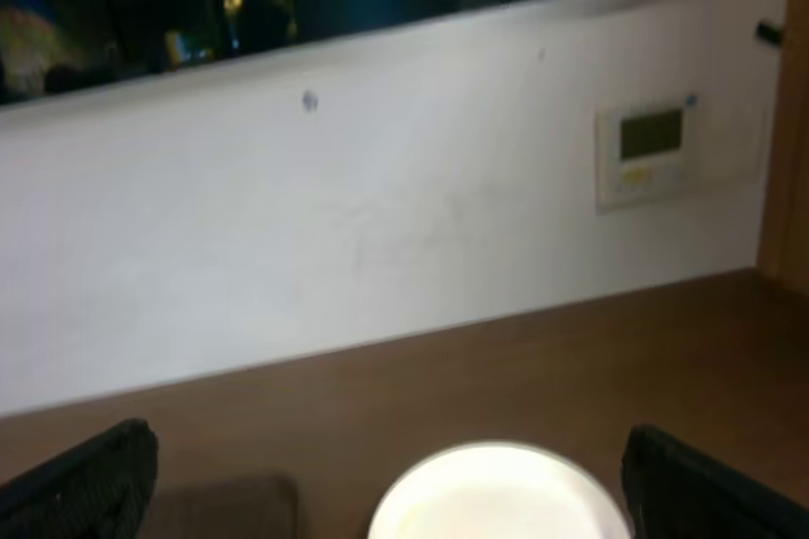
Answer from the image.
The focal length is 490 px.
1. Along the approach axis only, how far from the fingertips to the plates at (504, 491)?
0.224 m
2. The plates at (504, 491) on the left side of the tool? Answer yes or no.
No
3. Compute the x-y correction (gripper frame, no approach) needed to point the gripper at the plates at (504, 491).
Right by 0.098 m, then down by 0.273 m
